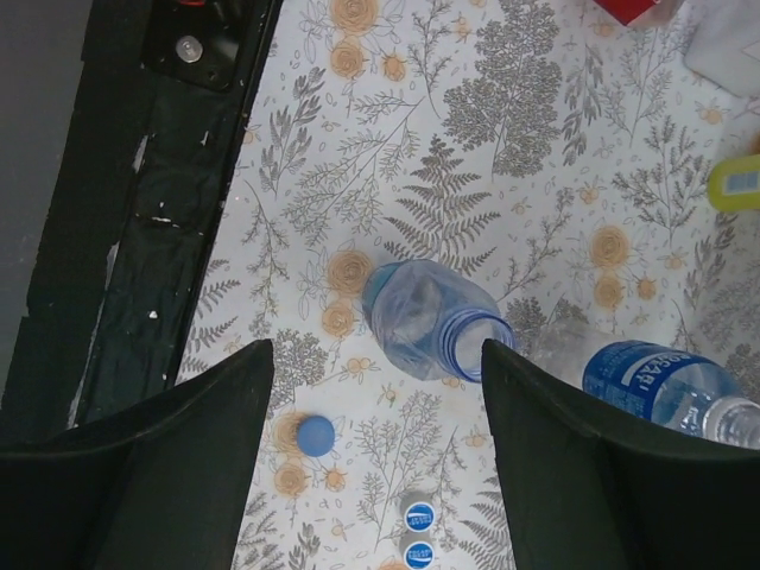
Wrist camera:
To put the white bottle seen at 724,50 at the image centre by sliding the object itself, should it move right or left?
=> left
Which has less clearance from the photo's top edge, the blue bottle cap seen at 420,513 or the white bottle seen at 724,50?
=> the white bottle
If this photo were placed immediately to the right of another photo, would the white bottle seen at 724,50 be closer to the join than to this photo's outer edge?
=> no
